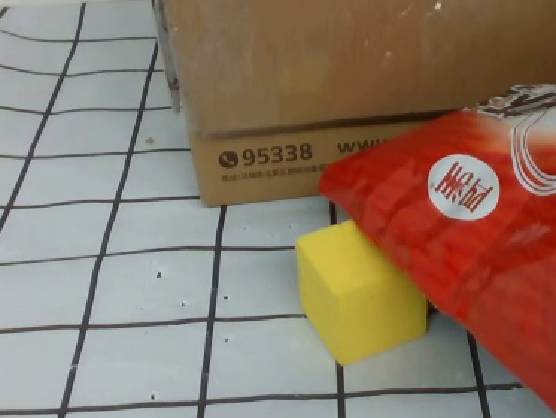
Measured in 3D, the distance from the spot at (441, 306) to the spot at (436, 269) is 0.01 m.
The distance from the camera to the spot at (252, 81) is 0.35 m.
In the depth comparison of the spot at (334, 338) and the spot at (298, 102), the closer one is the spot at (334, 338).
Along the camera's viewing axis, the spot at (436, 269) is 0.26 m out.
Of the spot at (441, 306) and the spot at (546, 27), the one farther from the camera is the spot at (546, 27).
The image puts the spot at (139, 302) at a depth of 0.34 m.
